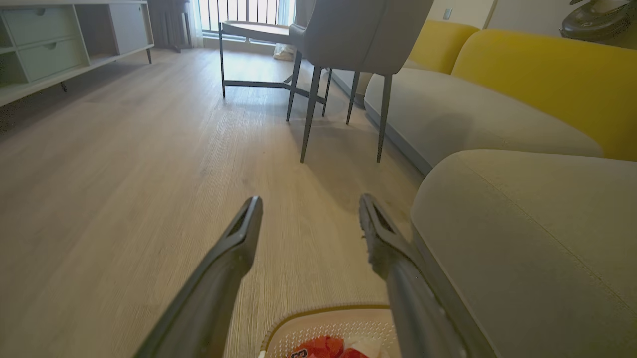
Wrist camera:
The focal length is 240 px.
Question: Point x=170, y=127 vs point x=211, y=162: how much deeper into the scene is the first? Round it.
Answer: 21 cm

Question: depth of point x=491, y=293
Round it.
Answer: 44 cm

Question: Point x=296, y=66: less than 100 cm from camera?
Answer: No

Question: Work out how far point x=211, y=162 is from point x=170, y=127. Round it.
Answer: 41 cm

